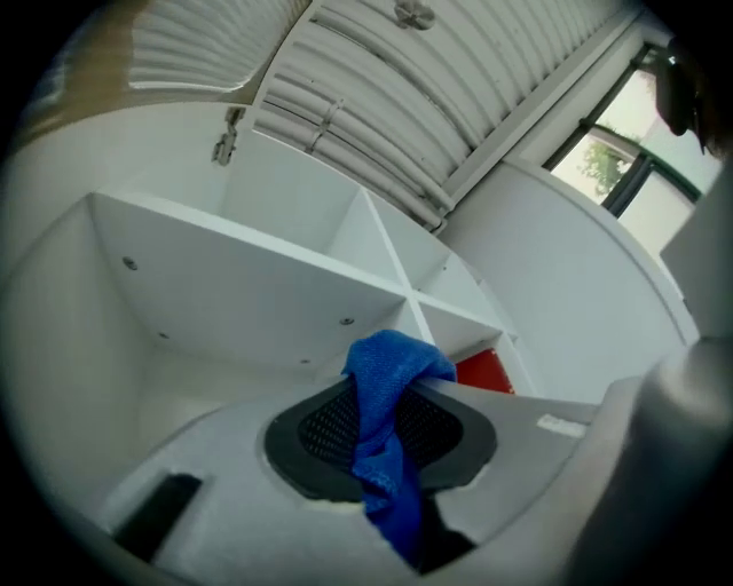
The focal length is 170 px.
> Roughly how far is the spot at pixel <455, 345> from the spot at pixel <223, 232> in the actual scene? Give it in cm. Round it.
40
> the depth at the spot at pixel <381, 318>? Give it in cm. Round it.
18
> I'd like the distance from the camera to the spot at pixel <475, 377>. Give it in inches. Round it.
14
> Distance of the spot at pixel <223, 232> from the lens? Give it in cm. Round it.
8
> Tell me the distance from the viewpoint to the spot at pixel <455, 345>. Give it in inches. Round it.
13
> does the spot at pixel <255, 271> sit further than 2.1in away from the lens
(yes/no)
Yes
